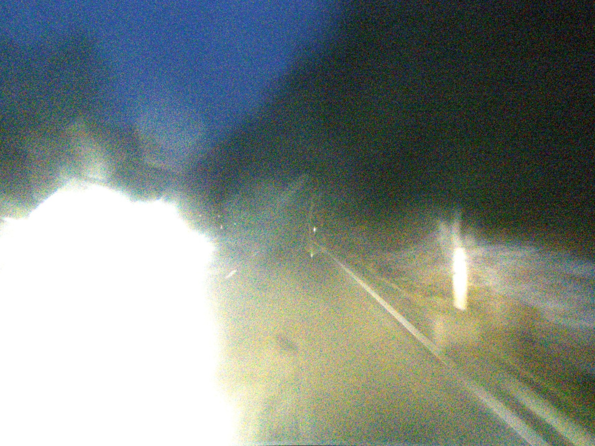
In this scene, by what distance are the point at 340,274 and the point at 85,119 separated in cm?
4087

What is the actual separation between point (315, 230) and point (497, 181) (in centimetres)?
3943

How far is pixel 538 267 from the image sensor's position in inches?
510

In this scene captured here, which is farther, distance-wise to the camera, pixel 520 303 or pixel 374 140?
pixel 374 140

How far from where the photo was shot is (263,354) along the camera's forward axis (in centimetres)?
714

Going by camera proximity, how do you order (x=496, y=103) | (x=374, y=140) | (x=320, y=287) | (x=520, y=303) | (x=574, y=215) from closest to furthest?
(x=520, y=303) → (x=320, y=287) → (x=574, y=215) → (x=496, y=103) → (x=374, y=140)

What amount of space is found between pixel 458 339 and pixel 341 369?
1.77 meters

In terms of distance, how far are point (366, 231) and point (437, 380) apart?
159 ft

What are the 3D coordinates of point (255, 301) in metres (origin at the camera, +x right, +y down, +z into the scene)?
(-0.82, 1.47, 11.74)

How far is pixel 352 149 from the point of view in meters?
45.5

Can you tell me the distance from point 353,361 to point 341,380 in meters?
0.72

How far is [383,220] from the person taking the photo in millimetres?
44000

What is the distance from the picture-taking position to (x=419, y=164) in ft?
113

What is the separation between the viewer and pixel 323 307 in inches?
433

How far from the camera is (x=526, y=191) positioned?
17689 mm

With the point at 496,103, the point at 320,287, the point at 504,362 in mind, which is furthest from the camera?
the point at 496,103

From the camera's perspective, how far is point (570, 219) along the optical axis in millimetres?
14004

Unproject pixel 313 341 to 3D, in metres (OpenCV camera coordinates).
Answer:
(0.21, 1.49, 7.92)

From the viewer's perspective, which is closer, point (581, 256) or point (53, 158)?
point (581, 256)

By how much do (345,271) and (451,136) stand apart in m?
13.1

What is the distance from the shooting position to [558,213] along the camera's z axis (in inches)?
631

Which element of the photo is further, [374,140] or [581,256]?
[374,140]

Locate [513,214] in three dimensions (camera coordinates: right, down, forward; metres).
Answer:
(6.42, -0.24, 17.78)
